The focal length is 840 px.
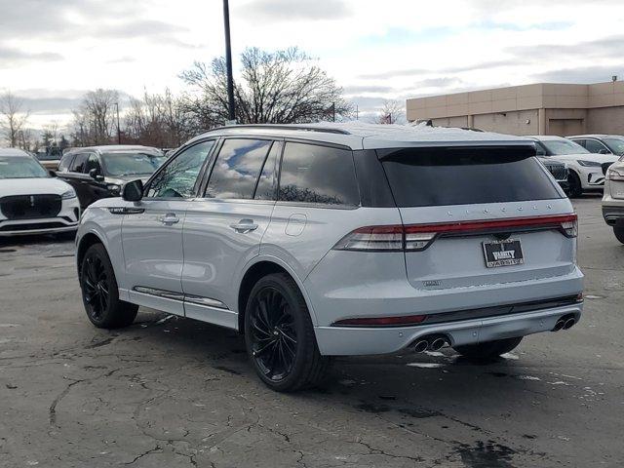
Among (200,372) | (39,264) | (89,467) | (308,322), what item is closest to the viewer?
(89,467)

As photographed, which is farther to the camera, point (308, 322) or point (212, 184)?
point (212, 184)

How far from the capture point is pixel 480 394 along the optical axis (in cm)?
550

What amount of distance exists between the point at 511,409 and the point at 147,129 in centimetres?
7250

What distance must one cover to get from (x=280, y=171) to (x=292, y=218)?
0.52m

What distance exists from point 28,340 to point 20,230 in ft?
26.7

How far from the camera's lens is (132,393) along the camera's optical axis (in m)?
5.61

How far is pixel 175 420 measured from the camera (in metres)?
5.04

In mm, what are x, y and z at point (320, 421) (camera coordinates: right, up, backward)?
(49, -1114, -4992)

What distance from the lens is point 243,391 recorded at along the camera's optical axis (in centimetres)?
561

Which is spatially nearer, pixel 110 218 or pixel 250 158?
pixel 250 158

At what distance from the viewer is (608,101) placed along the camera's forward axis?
58.2 m

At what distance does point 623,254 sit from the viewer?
11328 millimetres

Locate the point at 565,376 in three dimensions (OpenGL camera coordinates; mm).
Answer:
(1763, -995, -5859)

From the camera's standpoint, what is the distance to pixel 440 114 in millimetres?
67750

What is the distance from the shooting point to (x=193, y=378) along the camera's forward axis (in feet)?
19.5

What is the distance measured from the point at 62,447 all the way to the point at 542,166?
3524mm

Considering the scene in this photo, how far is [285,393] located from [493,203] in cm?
181

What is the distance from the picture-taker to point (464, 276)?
16.3 ft

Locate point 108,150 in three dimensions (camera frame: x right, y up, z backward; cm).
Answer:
(-443, 182, -1834)

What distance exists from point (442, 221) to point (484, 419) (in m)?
1.20

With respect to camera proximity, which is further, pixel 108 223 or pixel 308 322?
pixel 108 223

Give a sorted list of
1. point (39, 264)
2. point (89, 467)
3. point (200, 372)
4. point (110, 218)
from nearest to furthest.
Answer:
point (89, 467)
point (200, 372)
point (110, 218)
point (39, 264)
